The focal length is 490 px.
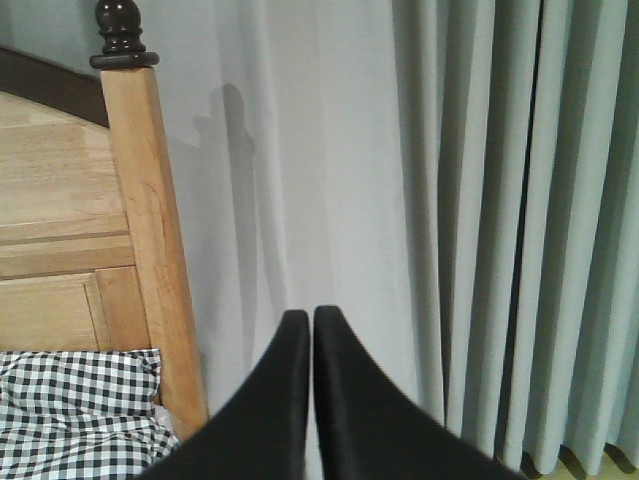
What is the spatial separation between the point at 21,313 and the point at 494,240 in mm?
879

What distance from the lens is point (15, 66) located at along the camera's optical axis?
690mm

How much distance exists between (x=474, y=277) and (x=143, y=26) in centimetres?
81.8

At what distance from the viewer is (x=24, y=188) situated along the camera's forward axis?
2.422 feet

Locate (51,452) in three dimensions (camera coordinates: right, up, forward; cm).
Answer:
(-34.9, -31.4, 67.4)

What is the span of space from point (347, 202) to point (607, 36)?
553mm

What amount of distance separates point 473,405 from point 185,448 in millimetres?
1254

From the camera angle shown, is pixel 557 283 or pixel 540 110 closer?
pixel 540 110

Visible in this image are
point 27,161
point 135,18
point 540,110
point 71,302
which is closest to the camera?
point 135,18

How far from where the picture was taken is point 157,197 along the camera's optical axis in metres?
0.740

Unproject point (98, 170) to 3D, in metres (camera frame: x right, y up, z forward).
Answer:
(-0.312, 0.071, 0.734)

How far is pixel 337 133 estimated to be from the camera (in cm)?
85.9

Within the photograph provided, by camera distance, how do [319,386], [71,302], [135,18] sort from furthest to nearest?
1. [71,302]
2. [135,18]
3. [319,386]

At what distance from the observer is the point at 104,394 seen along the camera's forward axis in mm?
773

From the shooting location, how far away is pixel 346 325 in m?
0.107

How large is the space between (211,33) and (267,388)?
0.822 m

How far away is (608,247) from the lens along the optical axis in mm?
1072

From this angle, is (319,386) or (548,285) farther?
(548,285)

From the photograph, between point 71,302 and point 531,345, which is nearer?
point 71,302

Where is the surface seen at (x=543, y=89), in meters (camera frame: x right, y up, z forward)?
(0.423, 0.234, 0.910)

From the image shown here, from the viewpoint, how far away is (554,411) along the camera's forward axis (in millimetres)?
1170

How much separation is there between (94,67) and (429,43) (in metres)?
0.544

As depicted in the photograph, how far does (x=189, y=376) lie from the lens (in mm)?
835
